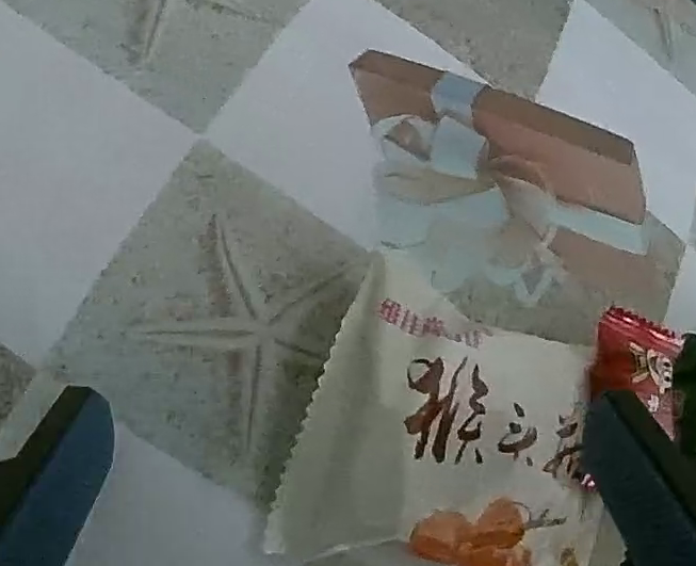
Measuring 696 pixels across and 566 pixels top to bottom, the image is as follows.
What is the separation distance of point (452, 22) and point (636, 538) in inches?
5.56

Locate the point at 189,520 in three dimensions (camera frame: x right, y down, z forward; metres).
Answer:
(-0.031, 0.048, 0.123)

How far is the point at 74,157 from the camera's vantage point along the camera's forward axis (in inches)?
5.10

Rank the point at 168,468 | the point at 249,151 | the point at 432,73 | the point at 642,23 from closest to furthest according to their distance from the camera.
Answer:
1. the point at 168,468
2. the point at 249,151
3. the point at 432,73
4. the point at 642,23

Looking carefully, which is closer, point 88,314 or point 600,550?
point 88,314

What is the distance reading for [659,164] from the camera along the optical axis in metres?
0.191

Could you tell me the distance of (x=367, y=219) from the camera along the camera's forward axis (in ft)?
0.494

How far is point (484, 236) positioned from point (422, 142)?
28 mm

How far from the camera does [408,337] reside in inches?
5.06

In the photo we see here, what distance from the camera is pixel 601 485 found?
108 mm

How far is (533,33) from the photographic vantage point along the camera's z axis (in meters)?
0.184

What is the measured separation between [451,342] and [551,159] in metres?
0.073

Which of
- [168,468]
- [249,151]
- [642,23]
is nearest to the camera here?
[168,468]

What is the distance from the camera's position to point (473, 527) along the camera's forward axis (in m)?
0.123

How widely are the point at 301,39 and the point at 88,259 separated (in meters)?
0.075

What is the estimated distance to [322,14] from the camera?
0.521ft

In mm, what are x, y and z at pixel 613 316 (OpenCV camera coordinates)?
(61, 8, 142)

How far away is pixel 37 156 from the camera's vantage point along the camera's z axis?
0.127 meters

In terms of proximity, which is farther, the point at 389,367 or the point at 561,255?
the point at 561,255

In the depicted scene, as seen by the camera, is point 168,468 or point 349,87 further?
point 349,87

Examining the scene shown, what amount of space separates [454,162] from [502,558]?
0.312ft

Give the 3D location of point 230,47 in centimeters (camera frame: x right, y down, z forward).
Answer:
(-2.8, -5.6, 14.8)

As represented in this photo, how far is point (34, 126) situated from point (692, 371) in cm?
17.1
